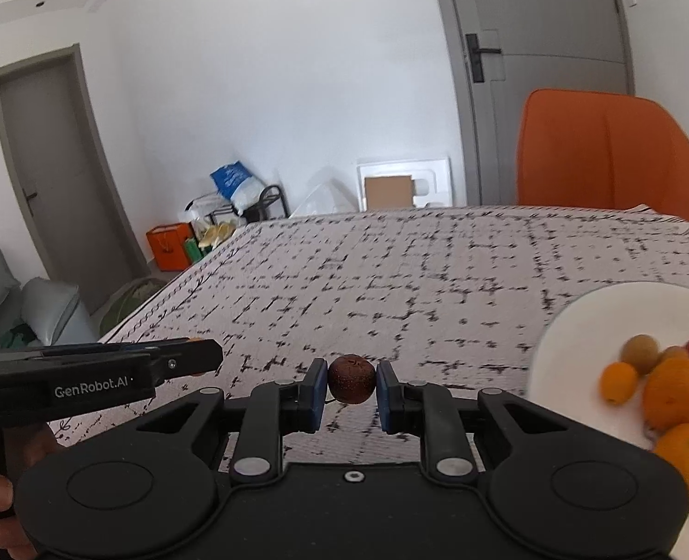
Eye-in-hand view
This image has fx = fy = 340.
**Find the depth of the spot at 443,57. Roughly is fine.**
About 128 cm.

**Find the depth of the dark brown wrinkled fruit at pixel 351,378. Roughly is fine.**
About 12 cm.

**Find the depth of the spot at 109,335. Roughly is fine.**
About 35 cm.

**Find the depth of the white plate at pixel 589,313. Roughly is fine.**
About 18 cm.

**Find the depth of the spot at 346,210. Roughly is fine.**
About 167 cm.

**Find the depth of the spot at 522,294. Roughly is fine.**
About 26 cm.

